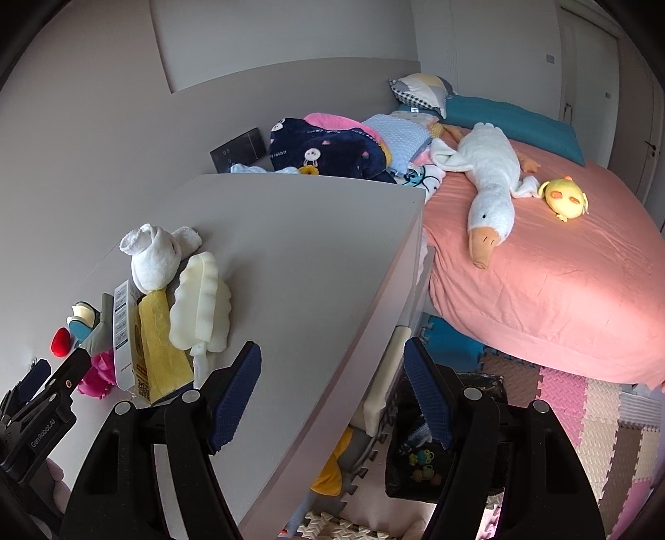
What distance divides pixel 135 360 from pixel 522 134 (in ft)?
6.538

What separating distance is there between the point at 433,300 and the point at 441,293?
0.139 ft

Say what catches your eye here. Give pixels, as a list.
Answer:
- black bag [440, 448]

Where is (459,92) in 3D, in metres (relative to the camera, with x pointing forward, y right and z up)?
(1.857, 1.299, 1.917)

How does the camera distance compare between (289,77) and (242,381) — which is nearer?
(242,381)

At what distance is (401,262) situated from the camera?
0.264 m

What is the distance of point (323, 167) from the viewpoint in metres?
0.519

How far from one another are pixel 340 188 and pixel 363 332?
211 millimetres

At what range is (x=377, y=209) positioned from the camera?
285 mm

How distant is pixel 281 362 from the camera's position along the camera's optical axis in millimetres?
175

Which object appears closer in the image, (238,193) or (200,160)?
(238,193)

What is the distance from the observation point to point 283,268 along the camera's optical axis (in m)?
0.241

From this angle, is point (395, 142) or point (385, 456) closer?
point (385, 456)

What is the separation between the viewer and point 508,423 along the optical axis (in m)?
0.061

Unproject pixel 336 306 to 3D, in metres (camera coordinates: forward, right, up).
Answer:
(0.202, 0.003, -0.022)

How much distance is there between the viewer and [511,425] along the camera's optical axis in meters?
0.059

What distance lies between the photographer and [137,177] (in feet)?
1.219

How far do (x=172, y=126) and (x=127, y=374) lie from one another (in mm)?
505
